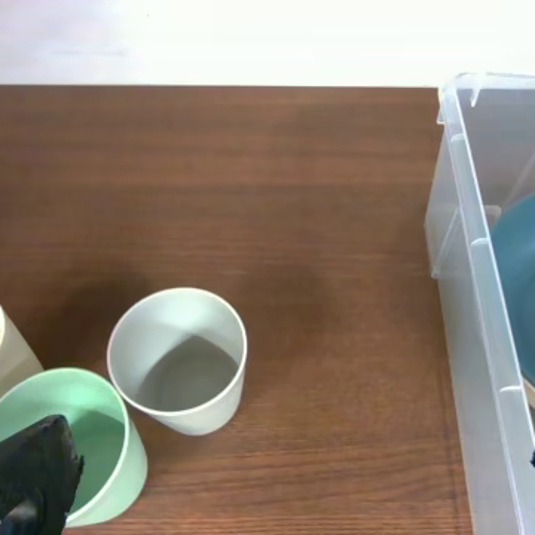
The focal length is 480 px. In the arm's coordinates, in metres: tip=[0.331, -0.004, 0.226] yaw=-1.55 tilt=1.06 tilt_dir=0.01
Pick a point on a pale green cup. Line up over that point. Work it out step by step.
Pale green cup: at (67, 391)
Where the gripper would land: below the image
Gap right in the image ≈ -0.135 m
Gap up in the image ≈ 0.072 m
Image right, in the arm's axes = (cos(yaw), sin(yaw)) = (cos(-1.55), sin(-1.55)) = (0.021, -1.000)
Image up, in the arm's axes = (-sin(yaw), cos(yaw)) = (1.000, 0.021)
Move = gap right × image right + gap up × image up = -0.135 × (0.021, -1.000) + 0.072 × (1.000, 0.021) = (0.069, 0.137) m
Goal = tip + move = (0.331, -0.004) + (0.069, 0.137) = (0.400, 0.133) m
Length of the move = √(0.069² + 0.137²) = 0.153 m
Already lined up (within 0.02 m)? 0.153 ≥ 0.02, so no
